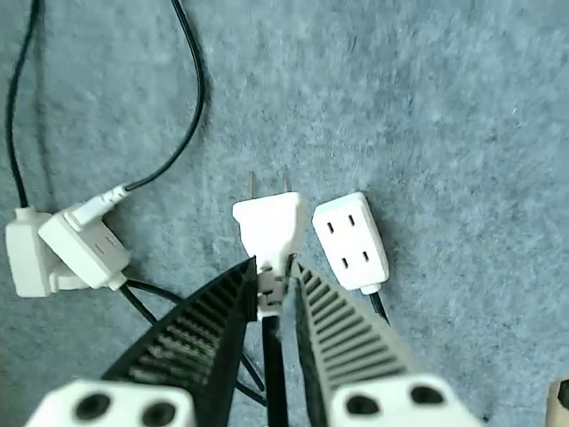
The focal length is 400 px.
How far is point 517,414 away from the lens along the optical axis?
9.92 inches

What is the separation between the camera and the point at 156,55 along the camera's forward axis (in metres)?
0.22

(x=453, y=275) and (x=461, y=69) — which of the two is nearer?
(x=461, y=69)

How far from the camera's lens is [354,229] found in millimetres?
212

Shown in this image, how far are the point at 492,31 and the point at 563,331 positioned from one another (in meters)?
0.17

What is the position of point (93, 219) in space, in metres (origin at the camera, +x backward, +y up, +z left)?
(-0.237, -0.003, 0.112)

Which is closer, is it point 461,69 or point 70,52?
point 461,69

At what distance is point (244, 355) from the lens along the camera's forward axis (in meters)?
0.27

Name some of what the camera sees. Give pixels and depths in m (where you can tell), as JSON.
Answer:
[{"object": "two-prong plug", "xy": [269, 223]}, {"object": "outlet socket", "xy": [350, 241], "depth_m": 0.214}]

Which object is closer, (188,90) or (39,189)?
(188,90)

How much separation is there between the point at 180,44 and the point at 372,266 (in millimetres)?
157

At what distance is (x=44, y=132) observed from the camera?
0.814 feet

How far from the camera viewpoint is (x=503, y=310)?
23.4cm

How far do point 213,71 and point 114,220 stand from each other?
116 millimetres

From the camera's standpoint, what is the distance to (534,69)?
192 millimetres

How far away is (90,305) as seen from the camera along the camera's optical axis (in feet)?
0.94

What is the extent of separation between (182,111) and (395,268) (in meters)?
0.15

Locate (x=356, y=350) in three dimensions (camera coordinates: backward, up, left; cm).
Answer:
(-9.0, -3.0, -1.6)
